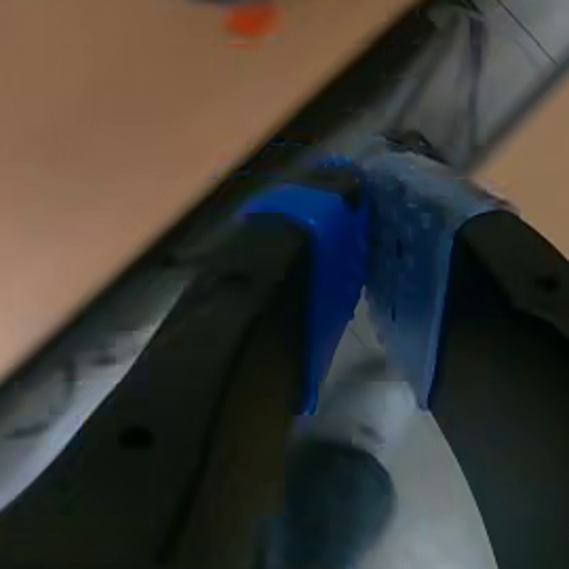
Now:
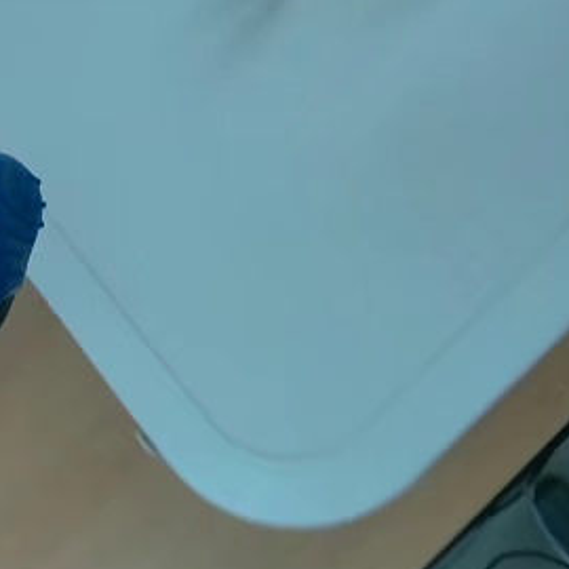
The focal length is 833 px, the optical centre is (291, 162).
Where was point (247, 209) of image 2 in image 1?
out of view
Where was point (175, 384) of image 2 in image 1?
out of view
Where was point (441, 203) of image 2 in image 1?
out of view
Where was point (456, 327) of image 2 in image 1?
out of view
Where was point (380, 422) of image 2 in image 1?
out of view
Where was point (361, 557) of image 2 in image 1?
[194, 126]
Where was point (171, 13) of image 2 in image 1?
out of view
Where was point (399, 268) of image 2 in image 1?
out of view
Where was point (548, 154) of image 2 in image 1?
out of view
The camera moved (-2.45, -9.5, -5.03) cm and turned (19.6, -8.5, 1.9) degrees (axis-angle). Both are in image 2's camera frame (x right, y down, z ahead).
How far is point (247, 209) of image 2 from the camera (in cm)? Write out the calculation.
Same point in image 1: out of view, so can't triangulate
Depth by eye ≈ 29.9 cm
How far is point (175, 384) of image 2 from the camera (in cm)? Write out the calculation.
Same point in image 1: out of view, so can't triangulate
Depth by eye ≈ 28.8 cm
